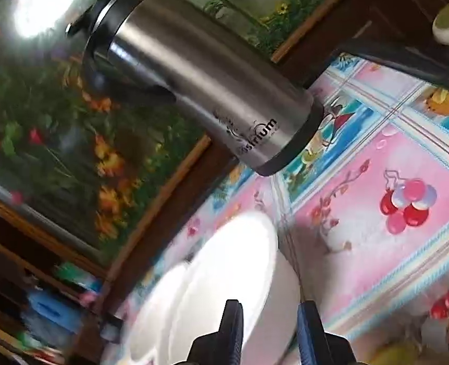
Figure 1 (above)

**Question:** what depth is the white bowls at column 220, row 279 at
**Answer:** 27.5 centimetres from the camera.

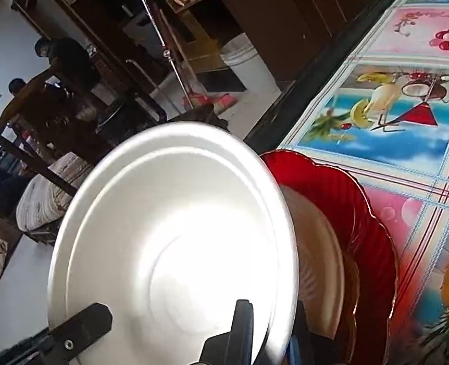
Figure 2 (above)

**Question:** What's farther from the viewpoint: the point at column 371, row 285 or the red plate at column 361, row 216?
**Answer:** The red plate at column 361, row 216 sits farther back.

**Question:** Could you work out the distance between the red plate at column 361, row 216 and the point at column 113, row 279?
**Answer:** Roughly 14.2 centimetres in a straight line.

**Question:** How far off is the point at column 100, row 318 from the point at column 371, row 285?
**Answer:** Looks like 14.1 centimetres.

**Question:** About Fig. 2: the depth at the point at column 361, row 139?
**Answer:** Approximately 23.0 centimetres.

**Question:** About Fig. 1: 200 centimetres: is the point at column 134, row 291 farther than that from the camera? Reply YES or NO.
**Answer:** NO

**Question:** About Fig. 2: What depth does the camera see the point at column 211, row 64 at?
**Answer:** 210.2 centimetres from the camera.

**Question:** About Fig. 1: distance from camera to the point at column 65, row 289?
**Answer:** The camera is 157.3 centimetres from the point at column 65, row 289.

